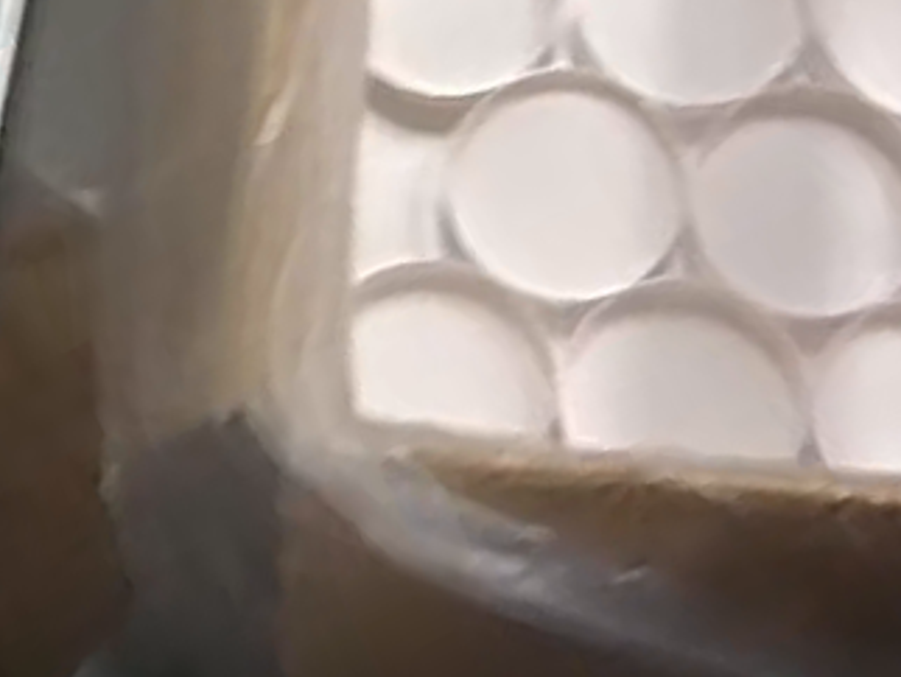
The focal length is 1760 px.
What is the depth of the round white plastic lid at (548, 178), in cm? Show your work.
Edges: (443, 196), (683, 196)
True span ≈ 8.0 cm
Apparent span = 683 - 443 = 240 px
Distance = focal length × true span / apparent span = 1760 × 8.0 / 240 = 58.7 cm
